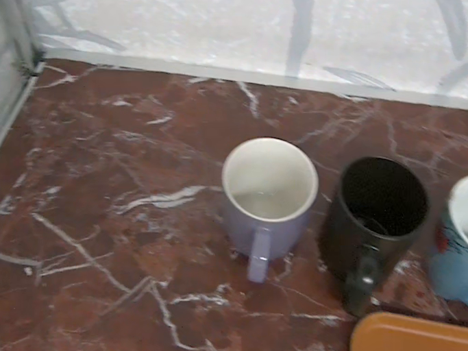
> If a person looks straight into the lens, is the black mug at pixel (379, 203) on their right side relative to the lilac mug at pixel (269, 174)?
no
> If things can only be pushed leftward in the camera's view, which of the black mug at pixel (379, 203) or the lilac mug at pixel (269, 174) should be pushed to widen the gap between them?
the lilac mug
